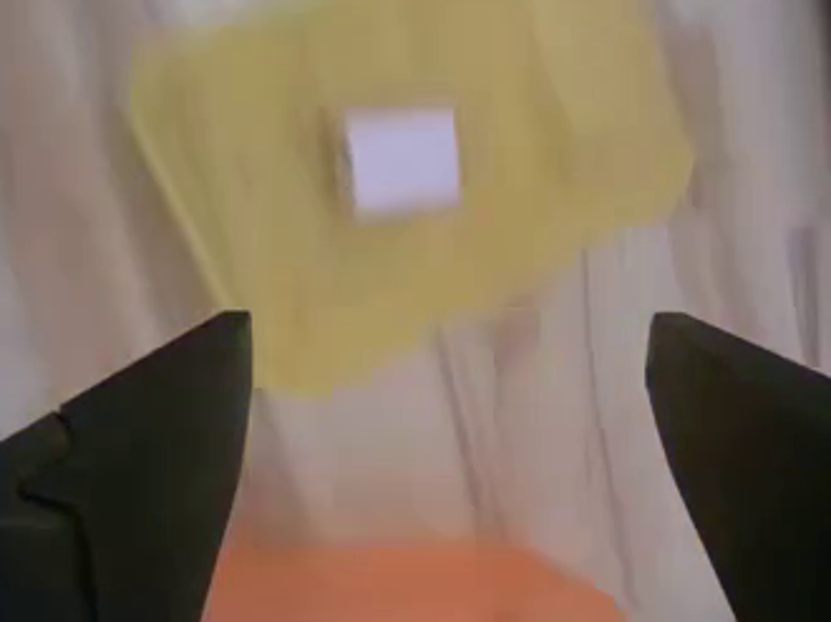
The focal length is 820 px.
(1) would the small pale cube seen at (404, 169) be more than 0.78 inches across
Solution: yes
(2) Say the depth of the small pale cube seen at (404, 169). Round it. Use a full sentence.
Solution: In camera coordinates, the small pale cube seen at (404, 169) has a depth of 12 inches.
